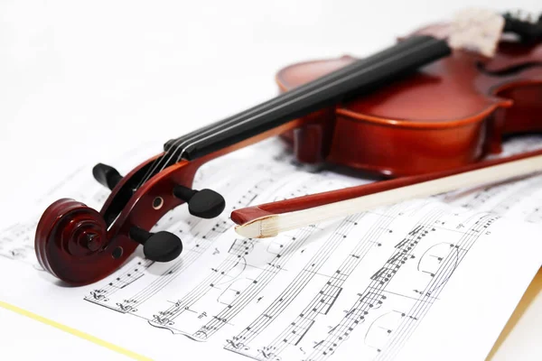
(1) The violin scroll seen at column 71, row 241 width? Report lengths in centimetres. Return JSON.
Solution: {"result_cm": 4.0}
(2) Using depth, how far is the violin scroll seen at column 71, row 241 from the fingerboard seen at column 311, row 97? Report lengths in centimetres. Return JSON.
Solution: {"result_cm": 20.8}
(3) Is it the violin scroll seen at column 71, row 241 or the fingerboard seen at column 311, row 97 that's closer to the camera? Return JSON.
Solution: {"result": "violin scroll"}
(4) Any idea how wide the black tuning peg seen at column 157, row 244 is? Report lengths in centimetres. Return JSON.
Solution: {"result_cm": 1.7}
